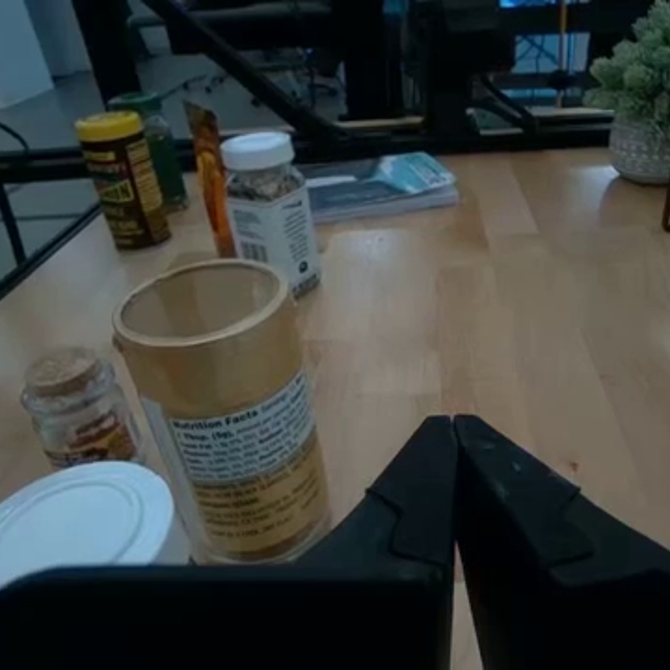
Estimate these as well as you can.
Homework: given the wrist camera view, must the robot's hand move up or down to point directly at the white-lidded jar at (90, 514)? Reply in plain English.
Pointing the TCP at the white-lidded jar at (90, 514) means moving it in the image down.
Find: distance between gripper tips and the gold-lidded jar at (75, 401). Reply in plain English.
The separation between the fingertips and the gold-lidded jar at (75, 401) measures 217mm.
Please tell me the depth of the white-lidded jar at (90, 514) as seen from the camera. Reply in plain English.
From the lens, the white-lidded jar at (90, 514) is about 129mm away.
In order to align with the white-lidded jar at (90, 514), should the arm translate left or right? Reply in plain English.
The white-lidded jar at (90, 514) lies to the gripper's left.
